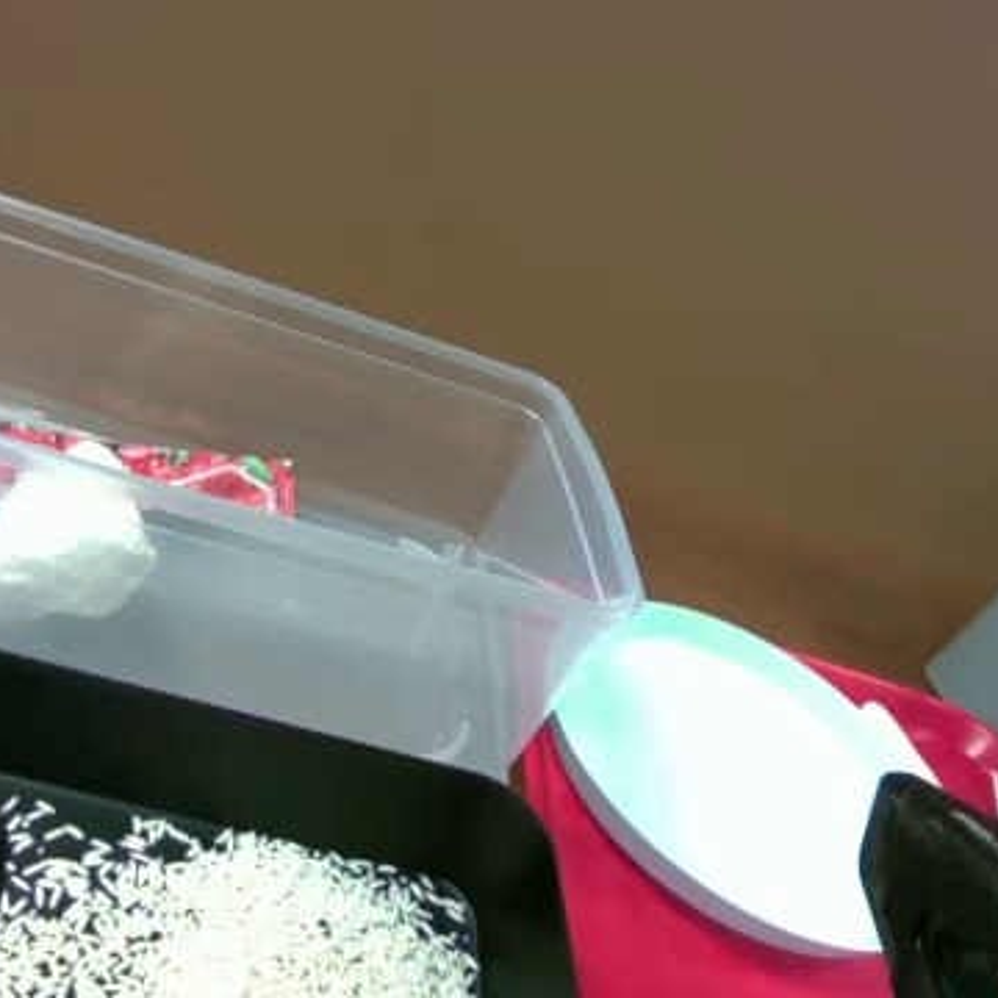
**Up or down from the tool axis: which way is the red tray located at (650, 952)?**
down

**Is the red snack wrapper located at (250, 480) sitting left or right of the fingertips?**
left

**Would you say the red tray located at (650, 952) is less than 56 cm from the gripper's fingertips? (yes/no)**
yes

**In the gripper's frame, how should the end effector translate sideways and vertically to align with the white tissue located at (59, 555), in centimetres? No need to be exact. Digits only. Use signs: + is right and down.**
-11, 5

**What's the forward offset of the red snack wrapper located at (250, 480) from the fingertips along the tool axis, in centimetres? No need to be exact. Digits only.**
31

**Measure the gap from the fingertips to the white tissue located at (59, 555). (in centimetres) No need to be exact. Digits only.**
19

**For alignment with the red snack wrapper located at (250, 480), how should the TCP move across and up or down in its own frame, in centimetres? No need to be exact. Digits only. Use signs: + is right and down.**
-9, 10

